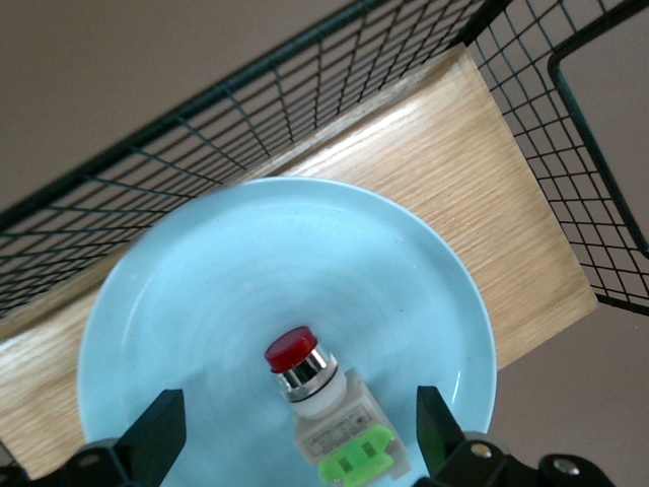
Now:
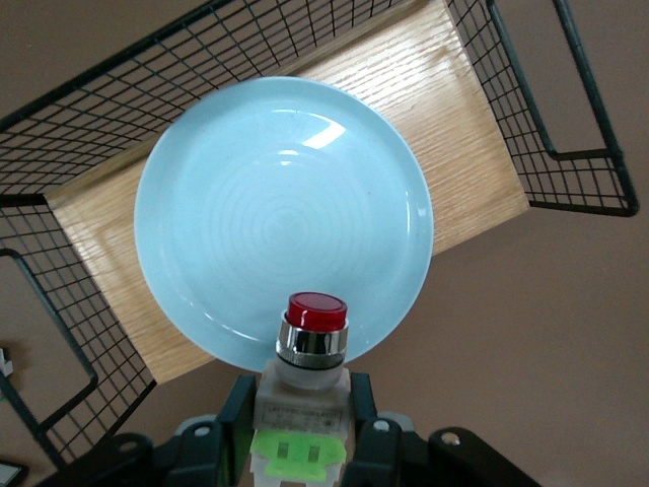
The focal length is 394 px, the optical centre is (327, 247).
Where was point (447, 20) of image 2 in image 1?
[478, 86]
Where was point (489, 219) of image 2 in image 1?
[552, 324]
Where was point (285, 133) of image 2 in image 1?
[284, 243]
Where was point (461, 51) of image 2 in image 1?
[499, 121]
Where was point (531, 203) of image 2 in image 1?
[601, 299]
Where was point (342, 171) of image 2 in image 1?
[363, 285]
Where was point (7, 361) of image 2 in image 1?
out of view
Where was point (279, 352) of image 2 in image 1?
moved
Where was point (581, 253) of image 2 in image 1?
[612, 313]
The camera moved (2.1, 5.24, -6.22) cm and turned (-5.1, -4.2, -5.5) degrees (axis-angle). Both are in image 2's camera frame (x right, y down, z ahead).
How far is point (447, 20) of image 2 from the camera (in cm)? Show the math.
In image 1: (478, 86)
Lens distortion: small
With the camera's turn undone = (478, 86) rotated by (5.1, 4.2, 5.5) degrees = (537, 55)
Parallax in x = 537 - 447 = 90 px
Pixels from centre = 537 - 327 = 210 px
Depth = (focal length × move right - pixels from centre × move ahead) / parallax = (394 × 2.1 - 210 × (-6.22)) / 90 = (827.4 - (-1306.2)) / 90 = 2133.6 / 90 = 23.7 cm
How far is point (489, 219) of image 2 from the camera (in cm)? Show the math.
In image 1: (552, 324)
Lens distortion: small
With the camera's turn undone = (552, 324) rotated by (5.1, 4.2, 5.5) degrees = (581, 314)
Parallax in y = 314 - 219 = 95 px
Pixels from centre = 314 - 247 = 67 px
Depth = (focal length × move down - pixels from centre × move ahead) / parallax = (394 × 5.24 - 67 × (-6.22)) / 95 = (2064.56 - (-416.74)) / 95 = 2481.3 / 95 = 26.1 cm
